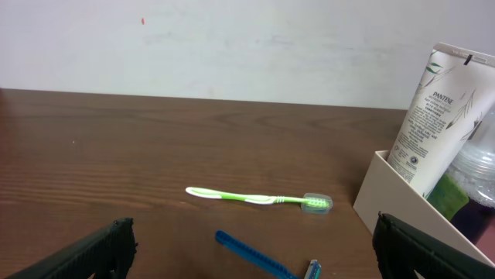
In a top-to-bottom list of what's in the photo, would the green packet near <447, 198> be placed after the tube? Yes
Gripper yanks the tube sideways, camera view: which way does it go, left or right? Left
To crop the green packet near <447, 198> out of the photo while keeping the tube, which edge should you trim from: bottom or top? Bottom
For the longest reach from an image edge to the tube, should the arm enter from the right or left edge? Left
